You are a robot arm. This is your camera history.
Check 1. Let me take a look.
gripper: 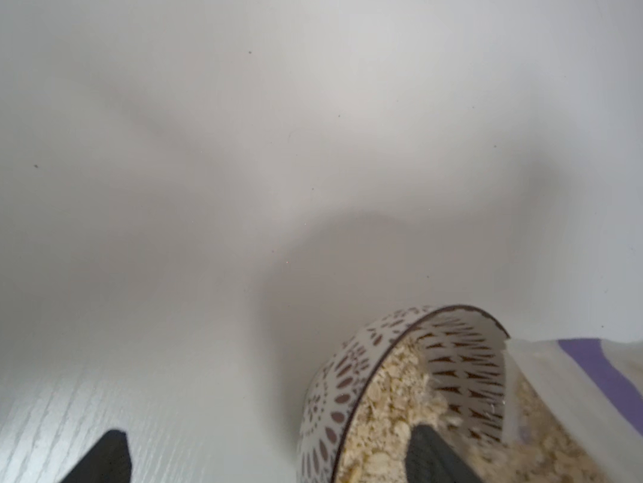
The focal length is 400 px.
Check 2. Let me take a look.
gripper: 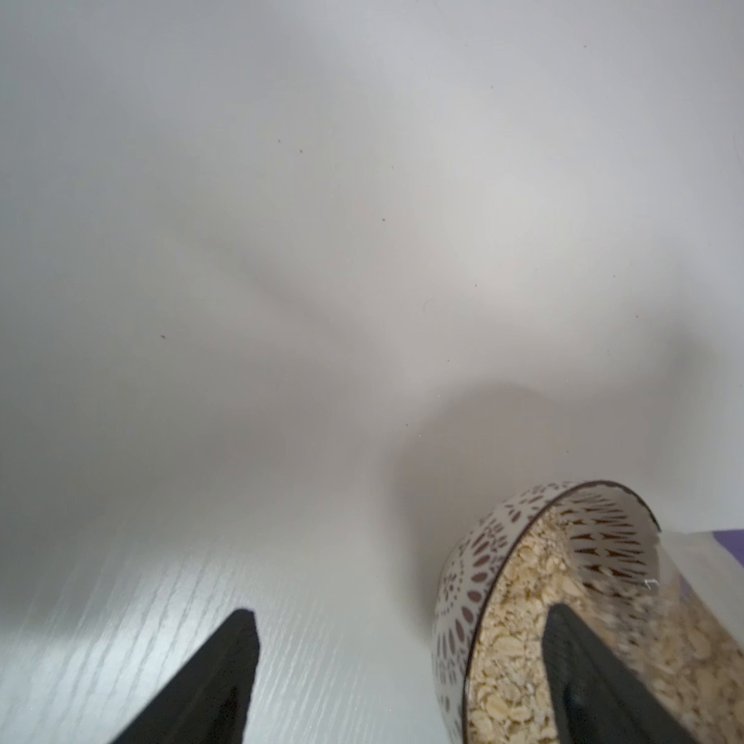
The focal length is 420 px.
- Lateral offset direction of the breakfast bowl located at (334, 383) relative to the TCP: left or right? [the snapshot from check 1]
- Right.
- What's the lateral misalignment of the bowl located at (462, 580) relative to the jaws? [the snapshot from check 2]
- 1.8 centimetres right.
